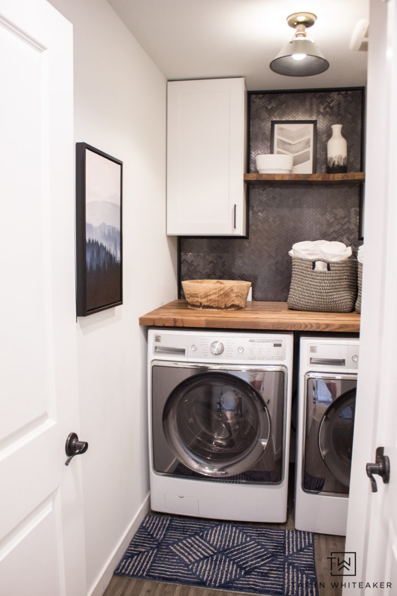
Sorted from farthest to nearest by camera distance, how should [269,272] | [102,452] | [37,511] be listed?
[269,272]
[102,452]
[37,511]

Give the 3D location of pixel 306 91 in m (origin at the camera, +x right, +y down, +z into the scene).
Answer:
(0.67, -1.29, 2.90)

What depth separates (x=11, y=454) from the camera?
3.02ft

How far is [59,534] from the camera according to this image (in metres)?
1.13

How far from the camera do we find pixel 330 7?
1.87 metres

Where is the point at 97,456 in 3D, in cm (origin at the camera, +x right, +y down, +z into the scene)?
(-39, 61, 180)

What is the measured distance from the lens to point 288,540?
2.22m

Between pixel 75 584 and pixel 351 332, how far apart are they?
1613 millimetres

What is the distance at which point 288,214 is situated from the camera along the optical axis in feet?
9.86

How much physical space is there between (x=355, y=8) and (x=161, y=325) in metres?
1.59

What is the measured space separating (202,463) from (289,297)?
1.01 m

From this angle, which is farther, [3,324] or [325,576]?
[325,576]

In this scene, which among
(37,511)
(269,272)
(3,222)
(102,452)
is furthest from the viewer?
(269,272)

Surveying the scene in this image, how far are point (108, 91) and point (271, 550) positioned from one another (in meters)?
2.11

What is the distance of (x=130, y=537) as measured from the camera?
7.16 ft

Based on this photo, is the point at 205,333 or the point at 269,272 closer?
the point at 205,333

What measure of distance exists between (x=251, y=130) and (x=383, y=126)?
6.74ft

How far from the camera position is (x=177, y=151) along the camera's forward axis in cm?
274

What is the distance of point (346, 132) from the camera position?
291cm

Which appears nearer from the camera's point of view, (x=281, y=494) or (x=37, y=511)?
(x=37, y=511)

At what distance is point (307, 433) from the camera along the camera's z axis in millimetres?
2215

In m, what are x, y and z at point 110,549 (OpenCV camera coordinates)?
(-0.37, 1.05, 1.95)

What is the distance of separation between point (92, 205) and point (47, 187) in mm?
578
